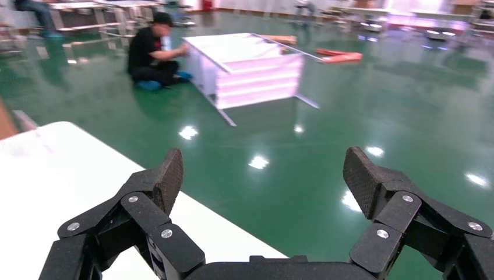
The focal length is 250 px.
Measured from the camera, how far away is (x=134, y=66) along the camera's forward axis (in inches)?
108.34

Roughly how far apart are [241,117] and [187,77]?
3.267ft

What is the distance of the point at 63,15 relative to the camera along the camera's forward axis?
485.9 cm

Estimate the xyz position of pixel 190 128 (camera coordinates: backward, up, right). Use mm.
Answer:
(-2151, 124, -494)

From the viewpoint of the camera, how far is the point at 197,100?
101.21 inches

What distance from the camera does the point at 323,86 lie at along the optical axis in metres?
2.88

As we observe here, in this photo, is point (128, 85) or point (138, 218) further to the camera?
point (128, 85)

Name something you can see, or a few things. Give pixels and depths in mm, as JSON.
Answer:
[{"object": "person", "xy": [153, 55], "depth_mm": 2650}]

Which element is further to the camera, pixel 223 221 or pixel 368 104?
pixel 368 104

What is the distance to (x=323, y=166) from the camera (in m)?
1.76

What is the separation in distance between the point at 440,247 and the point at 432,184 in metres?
1.95

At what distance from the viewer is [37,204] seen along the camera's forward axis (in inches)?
24.61

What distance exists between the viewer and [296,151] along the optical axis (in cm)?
190.1

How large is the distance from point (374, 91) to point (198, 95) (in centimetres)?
192.3

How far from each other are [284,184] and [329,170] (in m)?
0.35

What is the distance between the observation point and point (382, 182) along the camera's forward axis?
0.360 feet

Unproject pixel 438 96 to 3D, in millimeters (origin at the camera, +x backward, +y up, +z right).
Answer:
(-2694, 494, 2031)
